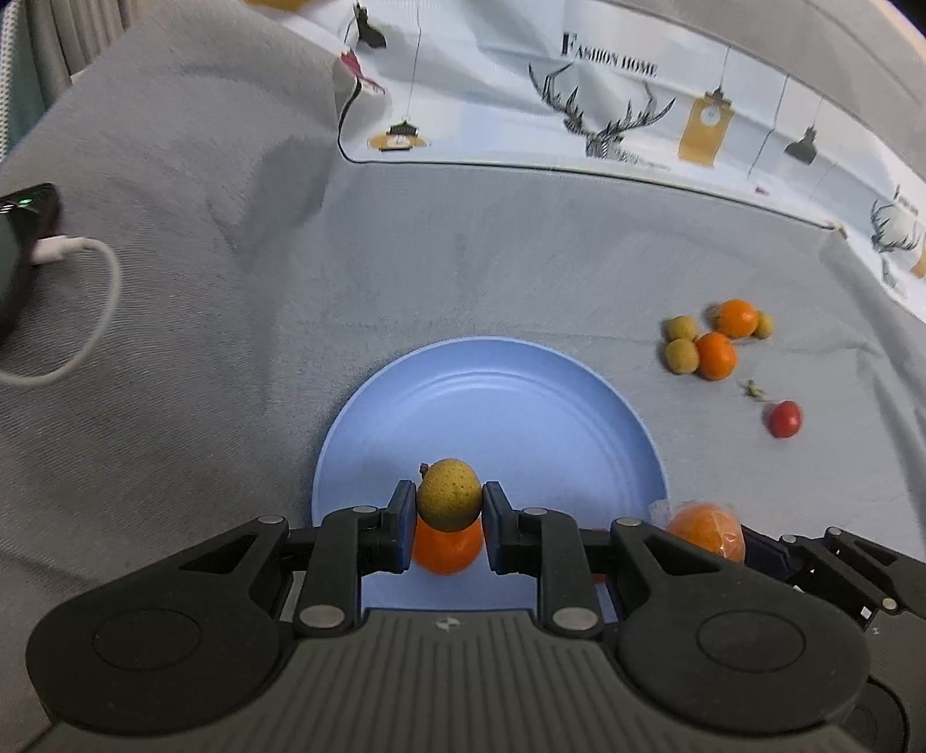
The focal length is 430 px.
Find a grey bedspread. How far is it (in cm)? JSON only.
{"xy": [284, 267], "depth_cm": 27.3}
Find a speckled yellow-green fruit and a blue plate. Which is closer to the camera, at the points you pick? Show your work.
Speckled yellow-green fruit: at (448, 490), depth ~ 13.1 cm
Blue plate: at (538, 424), depth ~ 25.5 cm
Comparison: 13.1 < 25.5
Answer: speckled yellow-green fruit
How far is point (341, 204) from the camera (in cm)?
33.6
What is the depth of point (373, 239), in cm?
32.0
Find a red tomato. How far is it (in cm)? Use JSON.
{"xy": [786, 419], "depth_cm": 27.4}
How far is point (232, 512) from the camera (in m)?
0.171
